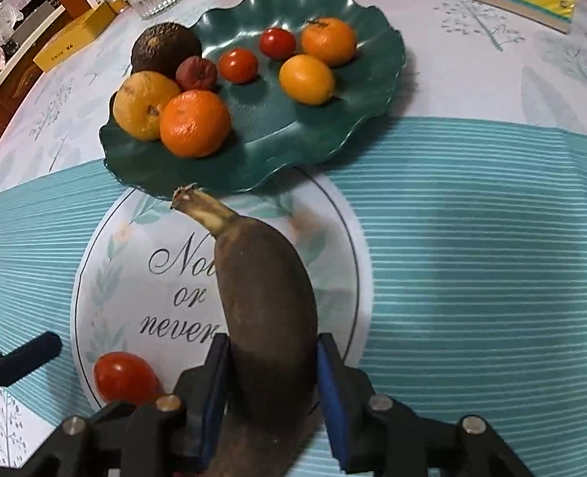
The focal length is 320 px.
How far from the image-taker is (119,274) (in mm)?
188

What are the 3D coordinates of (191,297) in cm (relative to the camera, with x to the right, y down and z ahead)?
(-5.7, 3.2, 16.9)

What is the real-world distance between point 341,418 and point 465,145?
16.5 centimetres

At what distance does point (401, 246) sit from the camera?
0.153 metres

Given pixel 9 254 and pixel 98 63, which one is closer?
pixel 9 254

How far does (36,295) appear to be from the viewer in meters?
0.205

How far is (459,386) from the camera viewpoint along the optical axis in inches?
4.72

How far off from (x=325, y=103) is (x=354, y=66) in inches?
1.66

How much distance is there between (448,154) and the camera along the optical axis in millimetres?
167

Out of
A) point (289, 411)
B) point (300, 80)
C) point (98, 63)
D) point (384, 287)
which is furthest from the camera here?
point (98, 63)

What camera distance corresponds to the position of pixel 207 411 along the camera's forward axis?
0.234ft

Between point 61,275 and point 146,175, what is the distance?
112 mm

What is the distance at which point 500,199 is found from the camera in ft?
0.486

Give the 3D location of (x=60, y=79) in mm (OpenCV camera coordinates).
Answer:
(-396, -287, 396)

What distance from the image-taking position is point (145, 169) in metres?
0.196

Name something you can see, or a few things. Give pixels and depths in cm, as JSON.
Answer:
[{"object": "green plate", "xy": [271, 149], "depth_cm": 18.6}, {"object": "dark brown banana", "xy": [266, 317], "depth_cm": 10.3}]

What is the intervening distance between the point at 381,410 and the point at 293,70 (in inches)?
7.23

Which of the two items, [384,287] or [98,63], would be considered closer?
[384,287]
